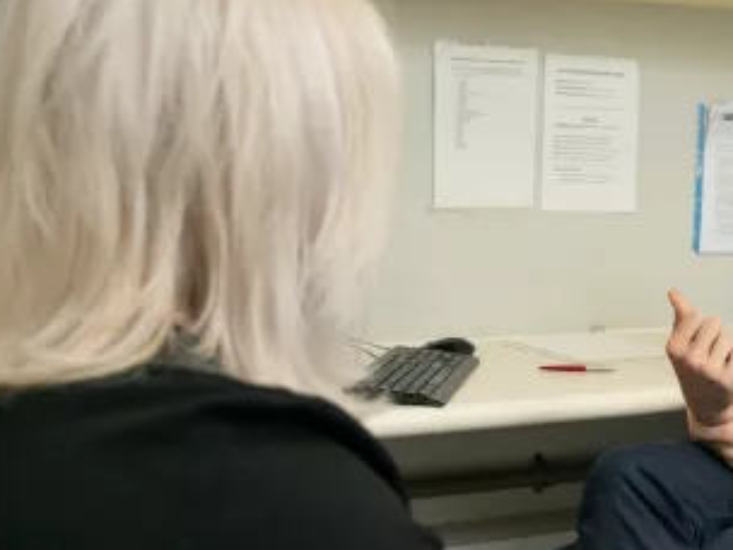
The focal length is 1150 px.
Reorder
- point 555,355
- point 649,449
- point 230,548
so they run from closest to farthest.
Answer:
1. point 230,548
2. point 649,449
3. point 555,355

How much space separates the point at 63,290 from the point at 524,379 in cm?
122

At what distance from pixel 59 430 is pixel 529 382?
1261 millimetres

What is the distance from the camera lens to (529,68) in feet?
7.54

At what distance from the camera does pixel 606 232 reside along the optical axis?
241 cm

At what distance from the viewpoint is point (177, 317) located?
2.41 feet

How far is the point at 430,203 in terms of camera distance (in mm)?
2258

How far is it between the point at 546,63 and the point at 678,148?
0.37 meters

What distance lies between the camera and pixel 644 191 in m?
2.43

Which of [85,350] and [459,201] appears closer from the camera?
[85,350]

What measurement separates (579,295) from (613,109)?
0.39 m

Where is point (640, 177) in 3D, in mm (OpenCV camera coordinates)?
(581, -207, 2424)

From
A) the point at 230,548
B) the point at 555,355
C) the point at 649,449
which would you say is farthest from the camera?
the point at 555,355

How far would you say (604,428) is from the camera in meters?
2.45

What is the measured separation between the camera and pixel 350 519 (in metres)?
0.64

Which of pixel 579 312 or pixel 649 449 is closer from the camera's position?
pixel 649 449

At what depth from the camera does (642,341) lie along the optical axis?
2.26 meters

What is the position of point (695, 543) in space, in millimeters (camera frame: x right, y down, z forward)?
(434, 354, 1491)

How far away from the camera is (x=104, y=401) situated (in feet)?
2.20

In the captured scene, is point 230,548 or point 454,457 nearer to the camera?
point 230,548

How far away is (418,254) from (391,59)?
1473 mm

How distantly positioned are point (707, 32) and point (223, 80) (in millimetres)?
1966

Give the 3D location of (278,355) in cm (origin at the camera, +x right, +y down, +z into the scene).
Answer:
(-6, 5, 74)
